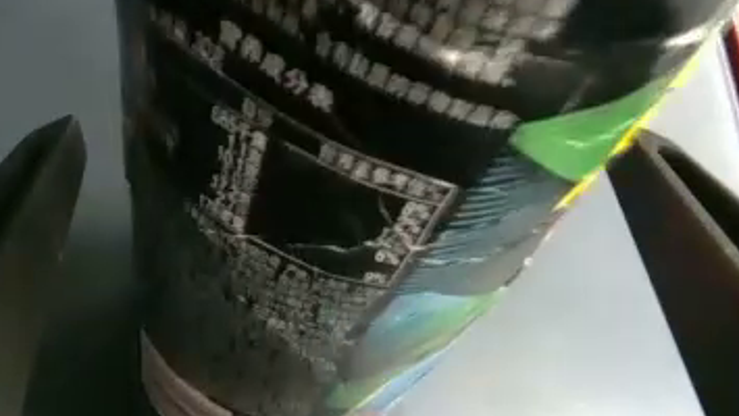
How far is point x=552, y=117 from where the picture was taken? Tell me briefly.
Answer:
It's about 0.068 m away.
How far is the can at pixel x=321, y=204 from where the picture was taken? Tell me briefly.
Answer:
It's about 0.077 m away.
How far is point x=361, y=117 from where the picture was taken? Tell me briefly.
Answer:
It's about 0.068 m away.
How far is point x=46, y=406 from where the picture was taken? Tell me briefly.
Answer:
It's about 0.162 m away.
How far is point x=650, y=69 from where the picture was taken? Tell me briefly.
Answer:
It's about 0.067 m away.
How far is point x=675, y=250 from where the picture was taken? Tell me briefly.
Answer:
It's about 0.113 m away.
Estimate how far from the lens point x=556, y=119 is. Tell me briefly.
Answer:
I'd say 0.068 m.
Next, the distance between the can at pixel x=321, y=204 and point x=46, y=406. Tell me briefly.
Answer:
roughly 0.121 m
